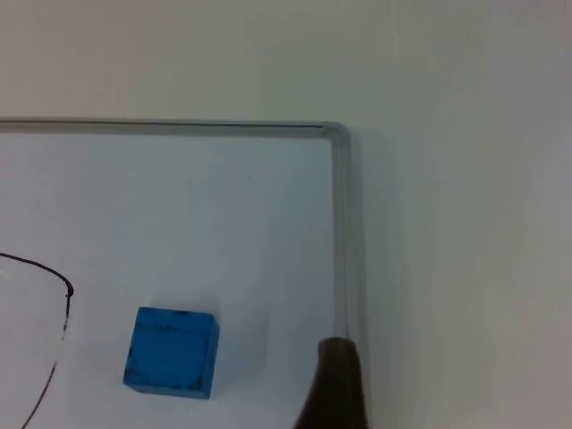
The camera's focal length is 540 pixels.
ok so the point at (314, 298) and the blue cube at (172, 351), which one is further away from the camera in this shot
point at (314, 298)

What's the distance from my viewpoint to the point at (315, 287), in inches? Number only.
16.6

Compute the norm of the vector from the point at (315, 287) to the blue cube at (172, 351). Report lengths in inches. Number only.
4.9

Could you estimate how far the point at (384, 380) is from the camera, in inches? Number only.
15.5

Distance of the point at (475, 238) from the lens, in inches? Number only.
17.4

